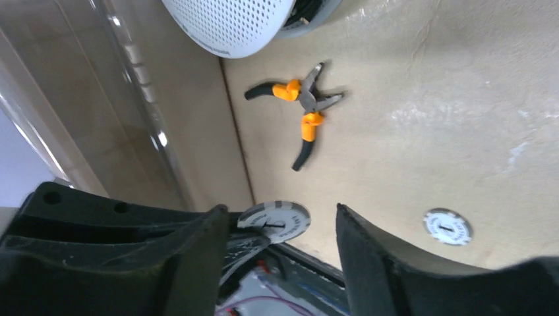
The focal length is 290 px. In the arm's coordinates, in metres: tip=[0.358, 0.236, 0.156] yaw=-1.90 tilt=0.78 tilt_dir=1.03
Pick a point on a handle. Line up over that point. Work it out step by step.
Handle: at (313, 118)
Where the gripper would land: (285, 209)
Error right in the image ~ -0.082 m, after correcting for the viewing angle (in raw pixels, the point is right of the landing spot)
Error up in the image ~ -0.029 m, after correcting for the viewing angle (in raw pixels, the point is above the landing spot)
Image right, in the arm's axes = (cos(yaw), sin(yaw)) = (cos(-1.90), sin(-1.90)) = (-0.323, -0.946)
Image up, in the arm's axes = (-sin(yaw), cos(yaw)) = (0.946, -0.323)
Move = error right * image right + error up * image up = -0.082 * (-0.323, -0.946) + (-0.029) * (0.946, -0.323) = (-0.001, 0.087) m
Target = tip + move = (0.358, 0.236) + (-0.001, 0.087) = (0.357, 0.323) m
Length of the move = sqrt((-0.001)**2 + 0.087**2) = 0.087 m
Lined up before moving (within 0.02 m)? 0.087 >= 0.02, so no
